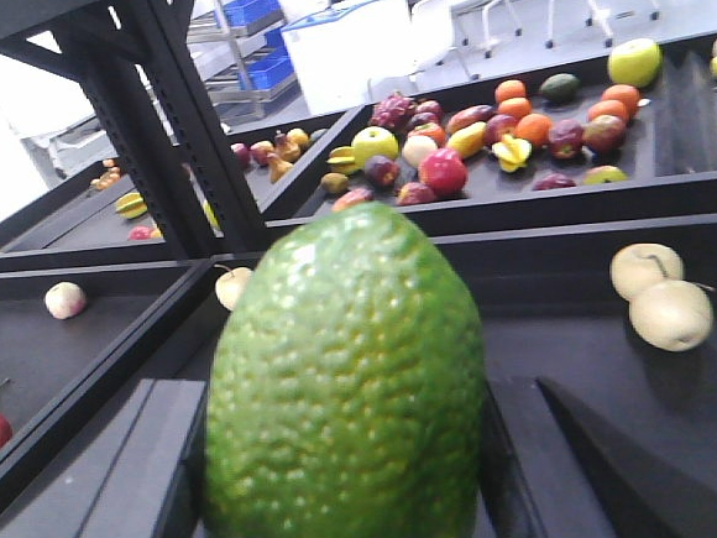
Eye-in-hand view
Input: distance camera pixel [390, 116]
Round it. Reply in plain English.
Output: Pixel [390, 116] sits about 162 cm away.
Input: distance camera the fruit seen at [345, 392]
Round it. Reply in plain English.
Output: The fruit seen at [345, 392] sits about 10 cm away.
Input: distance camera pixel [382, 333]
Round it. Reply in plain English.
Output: Pixel [382, 333] sits about 11 cm away.
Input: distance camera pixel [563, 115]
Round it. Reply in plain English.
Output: Pixel [563, 115] sits about 144 cm away.
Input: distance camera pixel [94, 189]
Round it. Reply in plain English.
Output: Pixel [94, 189] sits about 224 cm away.
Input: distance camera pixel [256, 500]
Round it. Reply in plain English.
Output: Pixel [256, 500] sits about 10 cm away.
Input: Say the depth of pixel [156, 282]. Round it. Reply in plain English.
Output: Somewhere near 129 cm.
